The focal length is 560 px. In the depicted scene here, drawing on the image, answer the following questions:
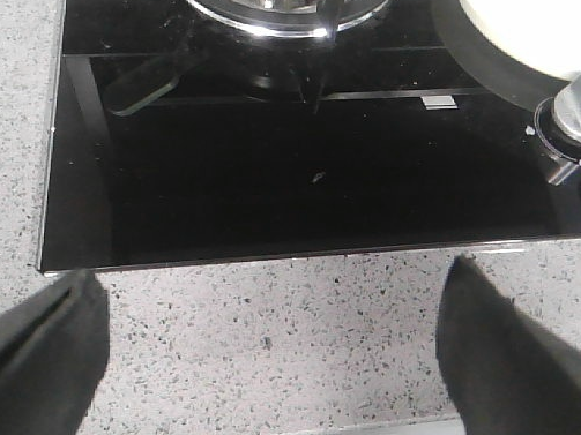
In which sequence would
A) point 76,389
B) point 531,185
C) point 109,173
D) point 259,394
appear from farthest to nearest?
point 531,185 > point 109,173 > point 259,394 > point 76,389

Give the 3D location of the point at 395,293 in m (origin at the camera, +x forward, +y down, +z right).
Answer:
(0.296, 0.039, 0.054)

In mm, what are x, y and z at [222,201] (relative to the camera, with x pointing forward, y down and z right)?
(306, -9, -37)

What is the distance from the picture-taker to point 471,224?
1.038ft

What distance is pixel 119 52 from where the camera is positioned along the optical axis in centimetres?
34.5

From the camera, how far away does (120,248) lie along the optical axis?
0.945ft

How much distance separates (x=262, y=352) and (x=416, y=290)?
0.284ft

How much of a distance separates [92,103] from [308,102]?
12.7 cm

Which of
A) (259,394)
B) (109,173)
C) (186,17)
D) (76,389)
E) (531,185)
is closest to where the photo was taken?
(76,389)

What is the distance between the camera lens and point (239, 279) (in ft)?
0.949

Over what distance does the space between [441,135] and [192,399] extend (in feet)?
0.674

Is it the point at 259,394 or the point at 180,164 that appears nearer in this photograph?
the point at 259,394

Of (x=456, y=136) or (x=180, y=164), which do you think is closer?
(x=180, y=164)

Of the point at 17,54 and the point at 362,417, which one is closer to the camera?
the point at 362,417

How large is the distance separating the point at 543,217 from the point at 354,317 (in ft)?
0.418

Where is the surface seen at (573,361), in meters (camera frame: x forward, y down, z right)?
(0.078, 0.019, 0.038)

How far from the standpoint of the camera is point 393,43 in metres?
0.373

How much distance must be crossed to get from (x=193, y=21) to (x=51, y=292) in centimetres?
30.5

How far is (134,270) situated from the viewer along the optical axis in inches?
11.21

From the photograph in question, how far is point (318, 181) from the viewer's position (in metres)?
0.318

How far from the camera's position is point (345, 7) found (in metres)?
0.368

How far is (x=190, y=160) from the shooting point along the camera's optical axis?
0.315 metres

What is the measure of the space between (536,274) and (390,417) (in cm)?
11.4
